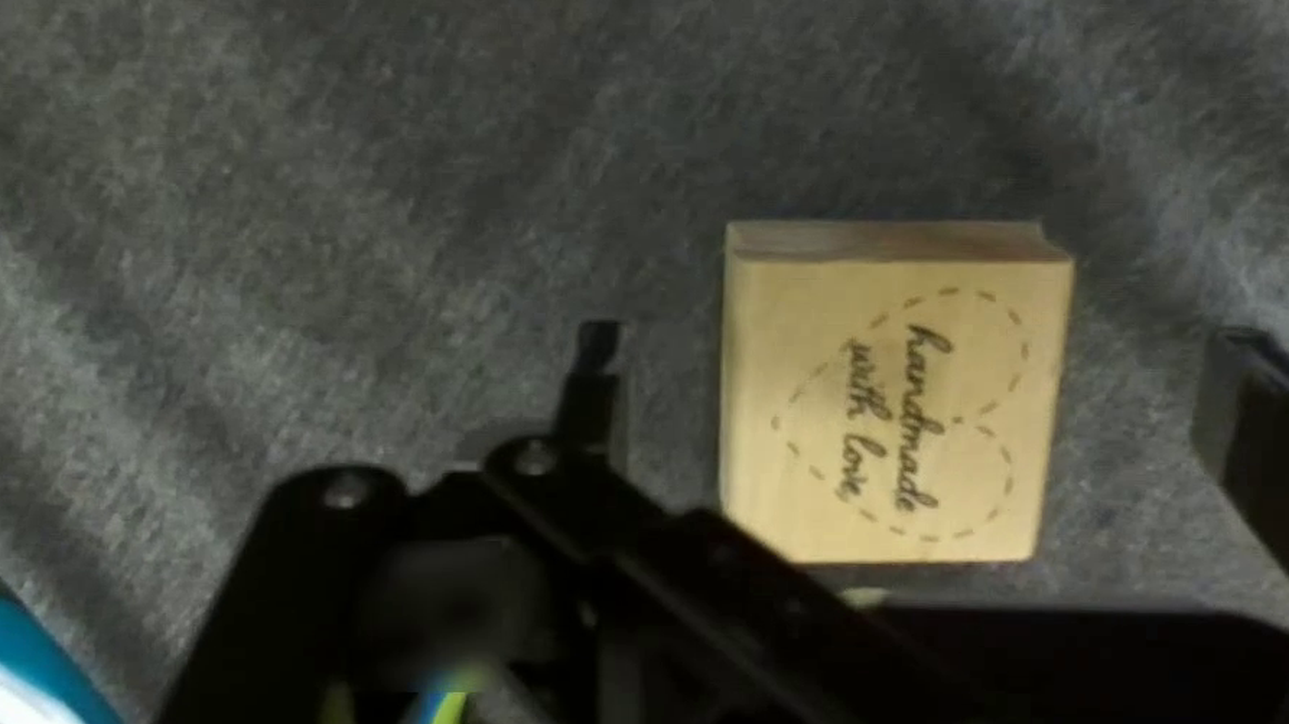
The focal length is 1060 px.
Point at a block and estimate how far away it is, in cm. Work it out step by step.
Pixel: (894, 318)
Edge pixels: (722, 393), (1055, 393)
Size in the image = 1055 - 722 = 333 px
True size: about 4.8 cm
Depth = focal length * true size / size in the image = 1060 * 4.8 / 333 = 15.3 cm
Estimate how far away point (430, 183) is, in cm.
16.5
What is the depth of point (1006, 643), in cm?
9.1
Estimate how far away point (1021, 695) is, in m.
0.082
